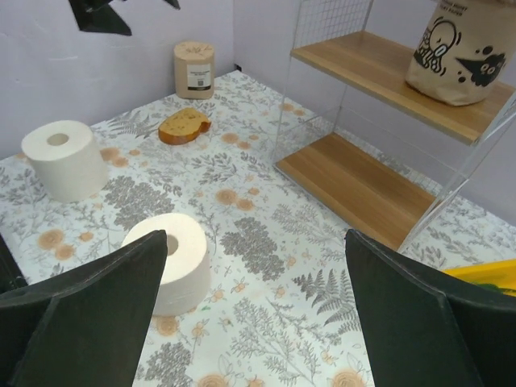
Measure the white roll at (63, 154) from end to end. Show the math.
True span ≈ 14.3 cm
Opposite edges: (48, 124), (85, 197)
Span in pixels = √((85 - 48)² + (197 - 124)²) = 82 px
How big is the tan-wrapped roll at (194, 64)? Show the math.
True span ≈ 14.2 cm
Opposite edges: (194, 41), (194, 98)
Span in pixels = 98 - 41 = 57 px
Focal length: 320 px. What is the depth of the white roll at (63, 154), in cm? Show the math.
Depth = focal length · true span / span in pixels = 320 · 14.3 / 82 = 55.8 cm
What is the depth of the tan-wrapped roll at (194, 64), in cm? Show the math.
Depth = focal length · true span / span in pixels = 320 · 14.2 / 57 = 79.7 cm
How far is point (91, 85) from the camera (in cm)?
70.9
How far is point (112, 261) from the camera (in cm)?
10.1
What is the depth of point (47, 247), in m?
0.51
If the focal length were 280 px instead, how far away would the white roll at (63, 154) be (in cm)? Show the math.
Depth = focal length · true span / span in pixels = 280 · 14.3 / 82 = 48.8 cm
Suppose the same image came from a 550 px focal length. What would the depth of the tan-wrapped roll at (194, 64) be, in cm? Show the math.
Depth = focal length · true span / span in pixels = 550 · 14.2 / 57 = 137.0 cm
